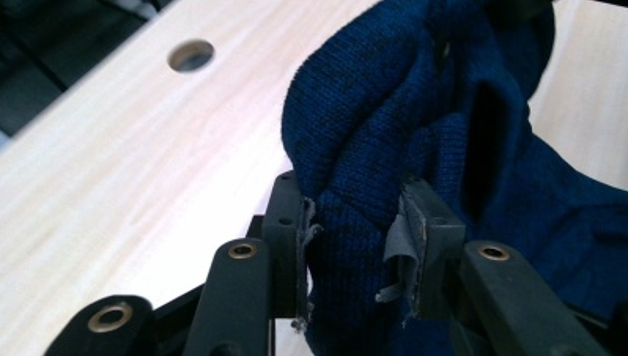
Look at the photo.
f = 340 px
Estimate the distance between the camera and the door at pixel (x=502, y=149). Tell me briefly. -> No door in view, so I can't say.
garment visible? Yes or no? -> yes
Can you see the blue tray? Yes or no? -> no
